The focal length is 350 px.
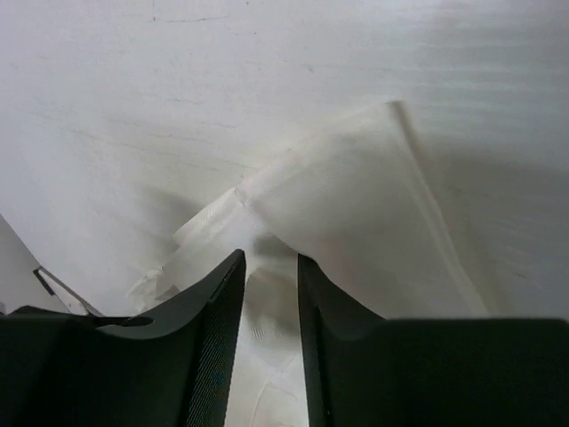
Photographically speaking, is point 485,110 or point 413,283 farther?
point 413,283

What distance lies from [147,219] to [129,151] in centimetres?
5.4

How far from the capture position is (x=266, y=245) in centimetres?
15.7

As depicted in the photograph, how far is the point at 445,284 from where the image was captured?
111 millimetres

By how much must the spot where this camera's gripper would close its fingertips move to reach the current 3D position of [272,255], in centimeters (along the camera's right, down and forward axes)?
(0.1, 0.0, 0.8)

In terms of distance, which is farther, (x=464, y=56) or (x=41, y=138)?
(x=41, y=138)

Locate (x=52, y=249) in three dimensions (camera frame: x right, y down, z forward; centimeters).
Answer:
(-36.2, 4.8, 53.7)

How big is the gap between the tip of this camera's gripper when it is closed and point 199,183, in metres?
0.049

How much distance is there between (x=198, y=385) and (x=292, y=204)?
74mm

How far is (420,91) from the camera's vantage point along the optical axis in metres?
0.082

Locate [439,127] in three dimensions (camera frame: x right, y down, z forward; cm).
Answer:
(3.8, -2.2, 8.4)

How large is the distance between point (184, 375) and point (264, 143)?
0.081 metres

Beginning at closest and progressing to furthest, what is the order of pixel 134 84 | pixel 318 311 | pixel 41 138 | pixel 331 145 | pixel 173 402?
pixel 173 402
pixel 318 311
pixel 331 145
pixel 134 84
pixel 41 138

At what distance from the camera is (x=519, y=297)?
9.8cm

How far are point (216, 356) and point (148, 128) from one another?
0.113 m

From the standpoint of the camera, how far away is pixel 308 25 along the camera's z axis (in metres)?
0.089

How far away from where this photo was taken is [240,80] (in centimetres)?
11.2

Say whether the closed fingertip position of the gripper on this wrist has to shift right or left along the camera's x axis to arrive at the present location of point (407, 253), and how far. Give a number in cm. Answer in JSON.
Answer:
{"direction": "right", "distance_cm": 4.6}

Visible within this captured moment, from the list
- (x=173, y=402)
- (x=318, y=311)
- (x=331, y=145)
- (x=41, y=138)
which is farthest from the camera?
(x=41, y=138)

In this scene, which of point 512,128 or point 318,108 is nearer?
point 512,128

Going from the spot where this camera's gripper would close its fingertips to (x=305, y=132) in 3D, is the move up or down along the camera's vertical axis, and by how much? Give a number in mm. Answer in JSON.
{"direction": "up", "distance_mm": 44}

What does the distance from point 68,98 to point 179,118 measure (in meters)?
0.096

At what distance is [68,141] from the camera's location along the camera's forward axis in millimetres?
233

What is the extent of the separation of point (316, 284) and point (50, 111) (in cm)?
21.6

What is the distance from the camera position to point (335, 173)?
11.2cm

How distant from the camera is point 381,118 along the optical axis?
92 mm

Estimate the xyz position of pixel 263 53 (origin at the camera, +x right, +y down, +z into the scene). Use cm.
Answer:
(-0.6, -4.8, 10.1)
